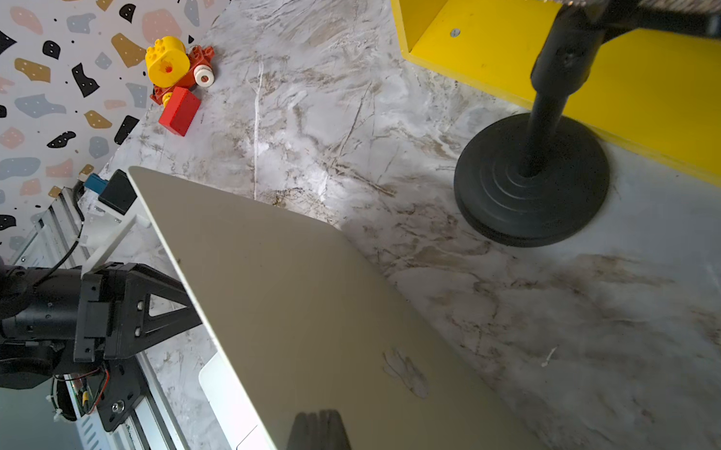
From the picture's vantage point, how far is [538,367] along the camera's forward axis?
0.261 metres

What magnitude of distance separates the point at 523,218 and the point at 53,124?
0.672 m

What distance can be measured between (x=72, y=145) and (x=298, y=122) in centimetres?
43.0

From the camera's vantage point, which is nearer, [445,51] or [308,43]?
[445,51]

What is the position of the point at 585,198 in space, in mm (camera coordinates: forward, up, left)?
(275, 17, -169)

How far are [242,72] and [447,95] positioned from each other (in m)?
0.296

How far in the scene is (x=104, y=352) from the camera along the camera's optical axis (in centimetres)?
24.0

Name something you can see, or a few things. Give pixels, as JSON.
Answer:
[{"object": "laptop lid", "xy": [314, 297]}]

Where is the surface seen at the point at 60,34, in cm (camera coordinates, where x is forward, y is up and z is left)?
(43.3, 25.8, 43.7)

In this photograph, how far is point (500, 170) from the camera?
0.973 feet

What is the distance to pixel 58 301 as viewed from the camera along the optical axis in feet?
0.737

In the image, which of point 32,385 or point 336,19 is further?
point 336,19

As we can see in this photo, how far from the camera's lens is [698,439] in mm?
228

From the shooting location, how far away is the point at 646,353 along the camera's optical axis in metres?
0.248

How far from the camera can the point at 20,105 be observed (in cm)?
43.4

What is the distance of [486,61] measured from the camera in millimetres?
346

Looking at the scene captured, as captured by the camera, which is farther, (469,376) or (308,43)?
(308,43)

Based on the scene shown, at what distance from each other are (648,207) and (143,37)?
0.679m
